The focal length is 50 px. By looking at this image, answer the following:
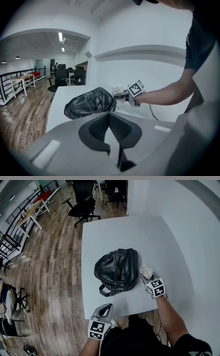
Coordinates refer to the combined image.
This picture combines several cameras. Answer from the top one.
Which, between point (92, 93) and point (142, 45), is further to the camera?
point (142, 45)

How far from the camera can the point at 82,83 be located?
2252mm

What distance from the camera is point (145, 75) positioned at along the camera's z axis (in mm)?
654

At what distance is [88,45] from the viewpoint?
4.430 feet

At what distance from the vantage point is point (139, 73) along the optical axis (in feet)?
2.35

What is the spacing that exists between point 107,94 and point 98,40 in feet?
5.85

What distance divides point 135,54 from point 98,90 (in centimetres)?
82.6

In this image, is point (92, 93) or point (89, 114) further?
point (92, 93)

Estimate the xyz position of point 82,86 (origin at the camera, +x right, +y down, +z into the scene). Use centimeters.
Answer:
(-42.2, -0.8, 80.9)

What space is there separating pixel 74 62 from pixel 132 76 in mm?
5850

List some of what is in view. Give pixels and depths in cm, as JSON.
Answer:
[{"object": "cloth", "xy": [117, 90], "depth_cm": 34.6}, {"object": "backpack", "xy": [90, 102], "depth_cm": 35.4}]

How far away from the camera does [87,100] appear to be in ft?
1.23

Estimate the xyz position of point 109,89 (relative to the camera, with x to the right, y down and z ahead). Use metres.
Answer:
(0.015, 0.046, 0.913)

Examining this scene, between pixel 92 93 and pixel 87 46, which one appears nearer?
pixel 92 93

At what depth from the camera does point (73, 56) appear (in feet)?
13.73

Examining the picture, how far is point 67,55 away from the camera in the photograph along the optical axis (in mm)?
3817

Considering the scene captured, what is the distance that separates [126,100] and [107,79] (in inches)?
37.54

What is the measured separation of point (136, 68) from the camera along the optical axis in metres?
0.74
